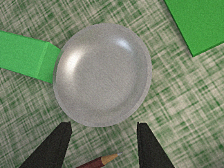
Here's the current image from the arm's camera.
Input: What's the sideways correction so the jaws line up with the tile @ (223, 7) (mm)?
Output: right 80 millimeters
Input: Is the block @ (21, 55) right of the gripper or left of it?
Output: left
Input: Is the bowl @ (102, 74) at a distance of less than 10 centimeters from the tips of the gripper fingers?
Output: yes
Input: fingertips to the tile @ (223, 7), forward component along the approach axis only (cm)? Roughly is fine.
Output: 6 centimeters
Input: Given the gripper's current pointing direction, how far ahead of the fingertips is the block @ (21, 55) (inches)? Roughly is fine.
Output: 2 inches
